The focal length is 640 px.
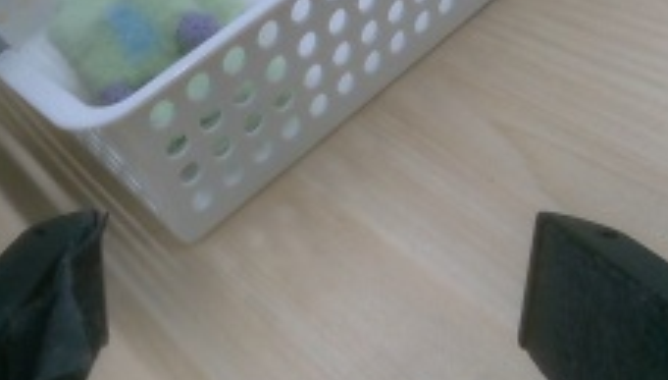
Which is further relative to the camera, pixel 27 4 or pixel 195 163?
pixel 27 4

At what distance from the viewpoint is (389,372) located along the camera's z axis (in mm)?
207

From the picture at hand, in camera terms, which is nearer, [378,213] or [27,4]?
[378,213]

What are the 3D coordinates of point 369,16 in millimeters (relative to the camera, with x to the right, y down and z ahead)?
(12, -64, 242)

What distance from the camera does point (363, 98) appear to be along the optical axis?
0.889 ft

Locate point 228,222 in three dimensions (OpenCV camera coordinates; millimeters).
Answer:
(-43, 13, 253)

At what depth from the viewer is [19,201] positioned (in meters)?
0.279

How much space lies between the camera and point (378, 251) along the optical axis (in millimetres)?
235

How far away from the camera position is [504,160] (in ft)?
0.825

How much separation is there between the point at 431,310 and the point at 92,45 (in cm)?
17.1

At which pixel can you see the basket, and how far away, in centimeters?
[339, 30], 23.3 centimeters

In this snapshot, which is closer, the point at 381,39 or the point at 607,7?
the point at 381,39

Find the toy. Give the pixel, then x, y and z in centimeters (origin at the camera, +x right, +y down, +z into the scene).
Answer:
[125,16], at (-8.6, -7.1, 25.6)

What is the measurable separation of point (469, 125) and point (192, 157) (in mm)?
114

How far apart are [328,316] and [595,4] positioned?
7.23 inches

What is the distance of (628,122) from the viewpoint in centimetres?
25.3

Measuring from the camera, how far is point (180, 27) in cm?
25.3

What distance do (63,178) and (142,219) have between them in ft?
0.176

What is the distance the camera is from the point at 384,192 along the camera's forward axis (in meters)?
0.250
